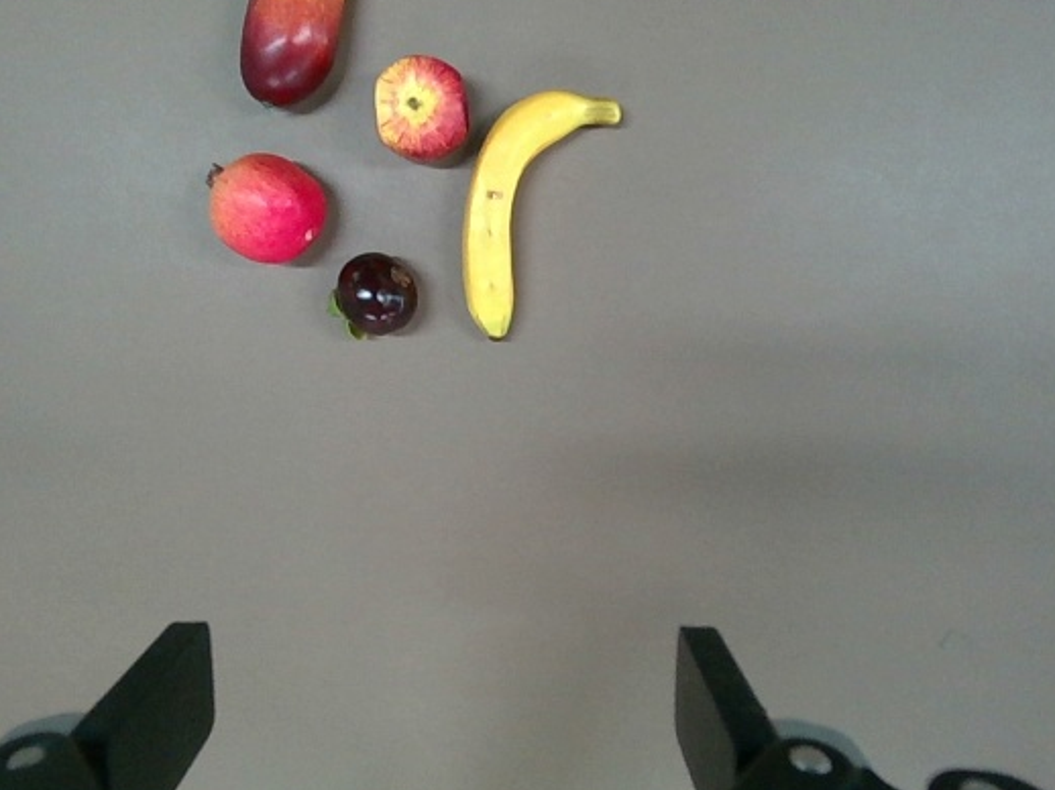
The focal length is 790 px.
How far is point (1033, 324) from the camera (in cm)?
59.9
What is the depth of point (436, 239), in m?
0.61
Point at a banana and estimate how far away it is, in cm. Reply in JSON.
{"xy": [538, 121], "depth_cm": 55.8}
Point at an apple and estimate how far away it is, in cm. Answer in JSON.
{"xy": [420, 104], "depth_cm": 53.2}
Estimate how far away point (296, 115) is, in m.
0.60
